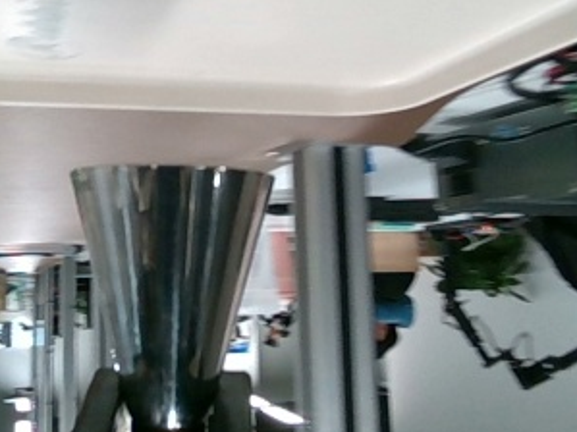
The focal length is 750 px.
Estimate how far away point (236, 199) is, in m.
0.136
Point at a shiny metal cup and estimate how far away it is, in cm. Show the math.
Pixel: (168, 228)
Opposite edges: (171, 166), (171, 429)
Size in the image = 429 - 166 = 263 px
Actual size: about 4.7 cm
Distance = focal length * actual size / size in the image = 750 * 4.7 / 263 = 13.4 cm
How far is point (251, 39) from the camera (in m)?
0.285
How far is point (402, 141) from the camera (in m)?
0.447
